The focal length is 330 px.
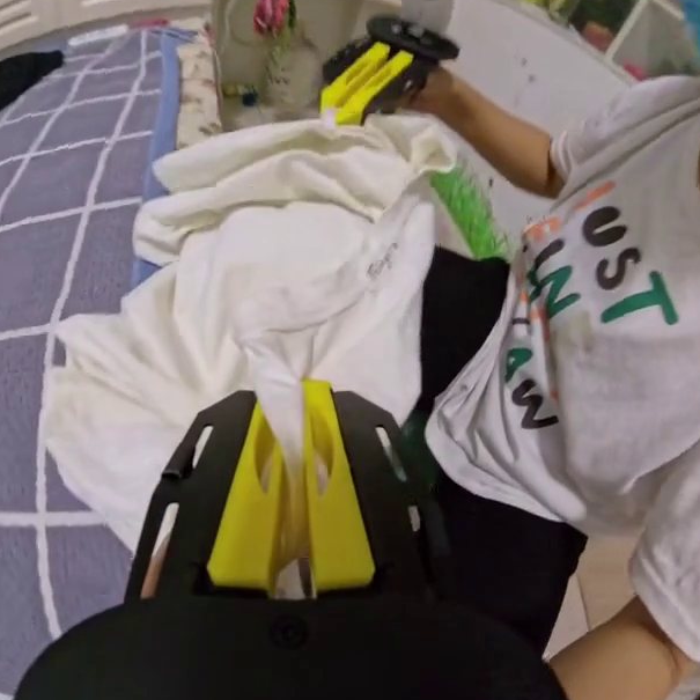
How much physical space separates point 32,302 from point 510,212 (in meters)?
1.494

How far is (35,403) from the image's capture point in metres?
0.247

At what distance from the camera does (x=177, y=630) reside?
0.120ft

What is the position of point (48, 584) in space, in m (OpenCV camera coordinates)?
(-0.290, 0.230, 0.171)

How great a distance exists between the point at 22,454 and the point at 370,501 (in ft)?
1.273

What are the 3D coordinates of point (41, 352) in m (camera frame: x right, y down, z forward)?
(-0.361, -0.007, 0.271)

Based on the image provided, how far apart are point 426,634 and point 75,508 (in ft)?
1.153

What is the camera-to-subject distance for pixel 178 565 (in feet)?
0.169

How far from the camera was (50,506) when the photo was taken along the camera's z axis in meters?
0.210

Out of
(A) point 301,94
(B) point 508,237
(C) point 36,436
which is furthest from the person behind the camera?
(A) point 301,94

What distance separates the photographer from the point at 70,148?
42.4 cm

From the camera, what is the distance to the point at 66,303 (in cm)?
30.6

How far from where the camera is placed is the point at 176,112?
0.552 metres

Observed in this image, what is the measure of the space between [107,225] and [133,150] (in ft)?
0.711

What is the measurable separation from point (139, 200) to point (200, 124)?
308mm

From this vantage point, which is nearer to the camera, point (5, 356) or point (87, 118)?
point (5, 356)

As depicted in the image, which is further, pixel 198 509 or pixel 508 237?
pixel 508 237

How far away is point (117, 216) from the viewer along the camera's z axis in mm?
383

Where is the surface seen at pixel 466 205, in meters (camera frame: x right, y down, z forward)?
(0.559, -0.672, 1.417)

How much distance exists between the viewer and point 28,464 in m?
0.217

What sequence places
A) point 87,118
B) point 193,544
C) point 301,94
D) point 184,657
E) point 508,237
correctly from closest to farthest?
1. point 184,657
2. point 193,544
3. point 87,118
4. point 508,237
5. point 301,94

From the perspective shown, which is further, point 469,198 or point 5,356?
point 469,198
